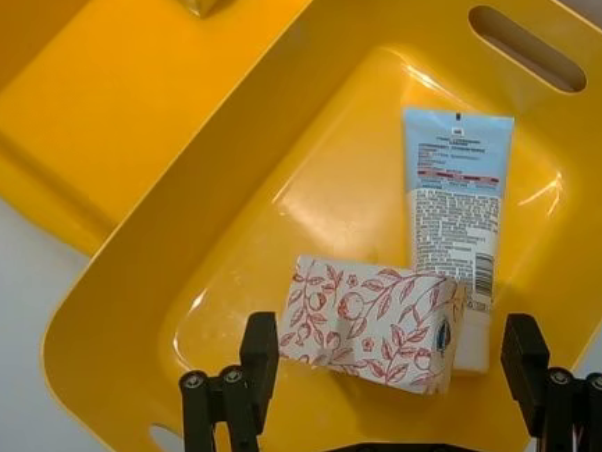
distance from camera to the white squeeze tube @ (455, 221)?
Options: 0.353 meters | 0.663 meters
0.353 meters

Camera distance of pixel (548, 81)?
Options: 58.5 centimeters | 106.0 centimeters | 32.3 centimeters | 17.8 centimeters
32.3 centimeters

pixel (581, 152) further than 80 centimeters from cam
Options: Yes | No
No

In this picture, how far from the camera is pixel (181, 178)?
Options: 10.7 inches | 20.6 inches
10.7 inches

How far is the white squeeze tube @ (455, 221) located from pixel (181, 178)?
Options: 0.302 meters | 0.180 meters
0.180 meters

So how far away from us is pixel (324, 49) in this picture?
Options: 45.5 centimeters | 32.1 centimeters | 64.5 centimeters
32.1 centimeters

